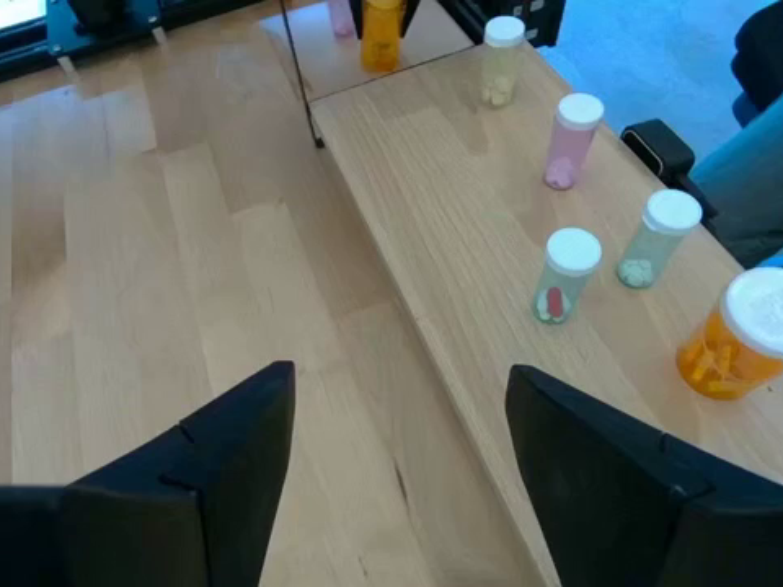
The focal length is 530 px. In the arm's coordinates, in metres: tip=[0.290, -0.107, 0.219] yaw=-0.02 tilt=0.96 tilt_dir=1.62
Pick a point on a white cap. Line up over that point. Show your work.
White cap: at (780, 310)
Spot straight below the gripper: (416, 562)
Error right in the picture ≈ 0.167 m
Error up in the picture ≈ 0.080 m
Picture right, in the arm's axes = (cos(yaw), sin(yaw)) = (cos(-0.02), sin(-0.02)) = (1.000, -0.020)
Picture up, in the arm's axes = (-sin(yaw), cos(yaw)) = (0.020, 1.000)
Move = error right · picture right + error up · picture up = 0.167 · (1.000, -0.020) + 0.080 · (0.020, 1.000) = (0.169, 0.077) m
Target = tip + move = (0.290, -0.107) + (0.169, 0.077) = (0.459, -0.030) m
Length of the move = √(0.169² + 0.077²) = 0.186 m
Already lined up (within 0.02 m)? 0.186 ≥ 0.02, so no
